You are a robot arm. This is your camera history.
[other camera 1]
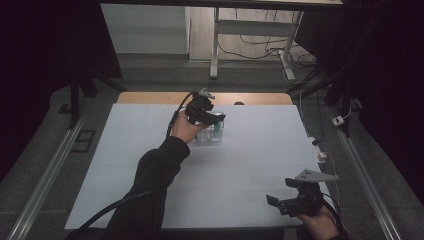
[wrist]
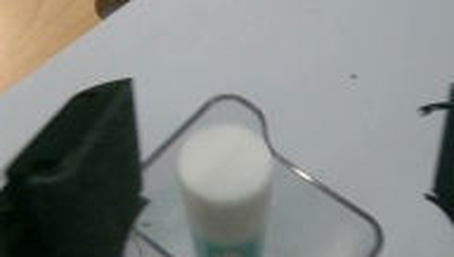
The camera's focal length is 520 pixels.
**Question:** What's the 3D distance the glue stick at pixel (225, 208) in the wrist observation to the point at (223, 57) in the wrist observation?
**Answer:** As the crow flies, the glue stick at pixel (225, 208) in the wrist observation to the point at (223, 57) in the wrist observation is 16.4 cm.

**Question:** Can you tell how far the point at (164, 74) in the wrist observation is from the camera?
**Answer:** The camera depth at the point at (164, 74) in the wrist observation is 28.4 cm.

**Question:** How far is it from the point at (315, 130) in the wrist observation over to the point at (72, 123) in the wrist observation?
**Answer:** From the point at (315, 130) in the wrist observation to the point at (72, 123) in the wrist observation it is 18.7 cm.

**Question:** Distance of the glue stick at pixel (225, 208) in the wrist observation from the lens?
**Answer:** Seen from the camera, the glue stick at pixel (225, 208) in the wrist observation lies at a depth of 14.0 cm.

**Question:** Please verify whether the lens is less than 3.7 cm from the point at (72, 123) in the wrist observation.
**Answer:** nope

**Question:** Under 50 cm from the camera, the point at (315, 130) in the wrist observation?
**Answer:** yep

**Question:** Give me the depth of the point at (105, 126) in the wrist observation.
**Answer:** Relative to the camera, the point at (105, 126) in the wrist observation sits at a depth of 9.3 cm.

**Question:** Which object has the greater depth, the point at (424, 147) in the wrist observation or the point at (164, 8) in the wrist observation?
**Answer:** Seen from the camera, of the point at (424, 147) in the wrist observation and the point at (164, 8) in the wrist observation the further one is the point at (164, 8) in the wrist observation.

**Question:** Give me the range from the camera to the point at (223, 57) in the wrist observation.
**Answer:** The distance between the lens and the point at (223, 57) in the wrist observation is 29.2 cm.

